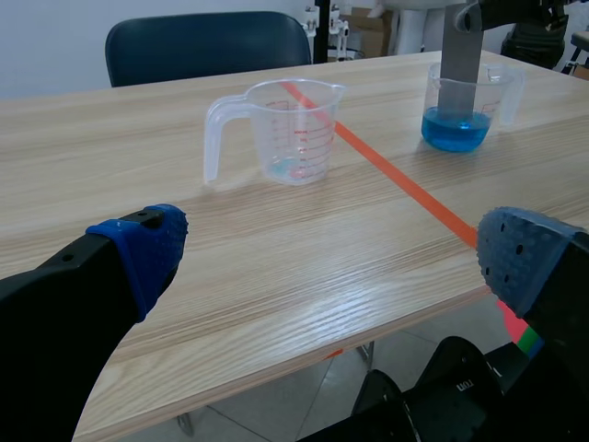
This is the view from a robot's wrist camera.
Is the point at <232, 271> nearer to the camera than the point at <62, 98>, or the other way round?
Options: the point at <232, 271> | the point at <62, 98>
the point at <232, 271>
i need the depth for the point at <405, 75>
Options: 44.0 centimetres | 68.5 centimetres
68.5 centimetres
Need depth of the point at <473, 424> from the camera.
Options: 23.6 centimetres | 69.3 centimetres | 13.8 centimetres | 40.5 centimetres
40.5 centimetres
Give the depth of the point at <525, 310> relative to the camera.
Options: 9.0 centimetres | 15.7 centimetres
9.0 centimetres
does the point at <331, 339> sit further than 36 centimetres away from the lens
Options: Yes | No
No
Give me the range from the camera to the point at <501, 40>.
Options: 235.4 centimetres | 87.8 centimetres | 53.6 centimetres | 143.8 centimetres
235.4 centimetres
